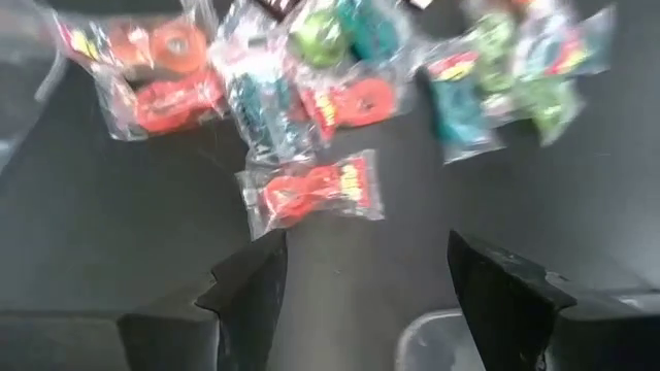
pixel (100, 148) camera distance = 17 cm
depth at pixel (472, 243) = 9 cm
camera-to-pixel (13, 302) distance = 17 cm
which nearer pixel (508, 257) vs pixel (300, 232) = pixel (508, 257)
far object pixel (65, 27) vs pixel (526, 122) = pixel (526, 122)
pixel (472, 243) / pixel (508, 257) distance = 1 cm
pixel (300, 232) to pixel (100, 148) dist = 11 cm
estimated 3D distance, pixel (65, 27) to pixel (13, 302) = 14 cm
